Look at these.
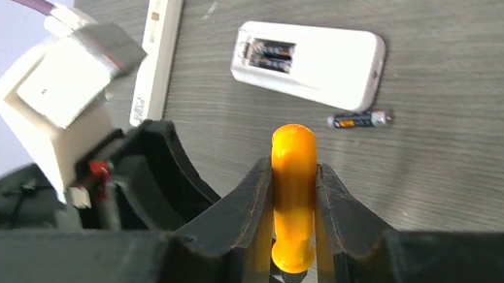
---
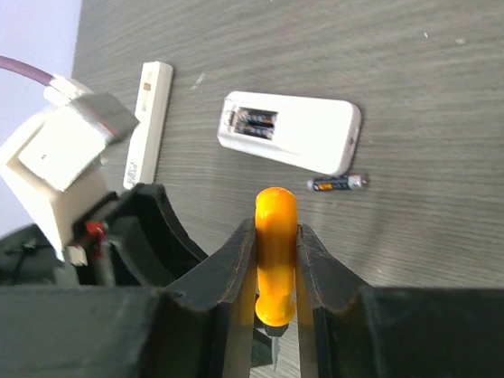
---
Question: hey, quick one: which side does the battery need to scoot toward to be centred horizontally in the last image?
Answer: Left.

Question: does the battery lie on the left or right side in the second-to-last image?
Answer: Right.

